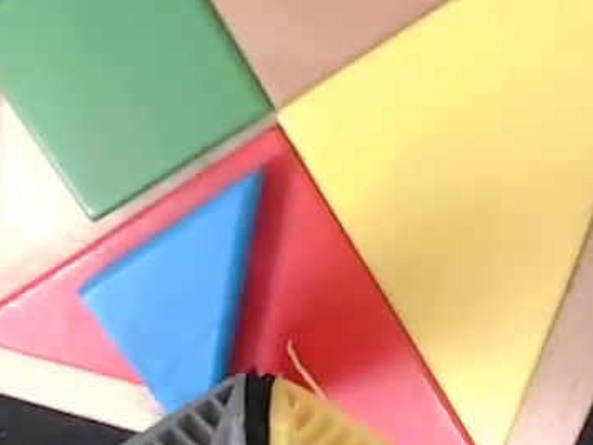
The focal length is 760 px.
Prompt: camera to the spot at <57, 259> distance pls
[cm]
Response: 13.4

Prompt: camera to the spot at <343, 20> distance pls
[cm]
Response: 11.8

Prompt: camera to the spot at <134, 152> distance pls
[cm]
Response: 12.2

Prompt: camera to the spot at <448, 300> distance pls
[cm]
Response: 12.2

Prompt: camera to the spot at <282, 379> distance pls
[cm]
Response: 12.6

Prompt: camera to the spot at <368, 77> distance pls
[cm]
Response: 11.6

